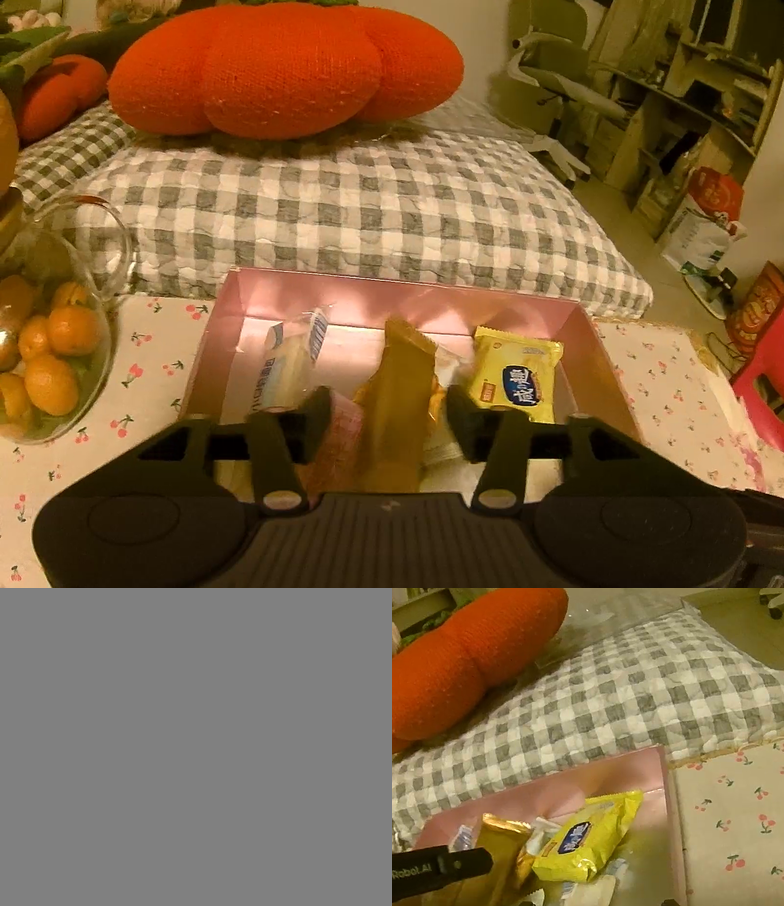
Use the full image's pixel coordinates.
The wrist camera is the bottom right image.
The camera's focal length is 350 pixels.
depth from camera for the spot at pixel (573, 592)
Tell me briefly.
198.1cm from the camera.

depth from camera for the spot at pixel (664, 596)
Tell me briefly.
59.4cm from the camera.

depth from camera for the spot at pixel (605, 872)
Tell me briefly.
22.3cm from the camera.

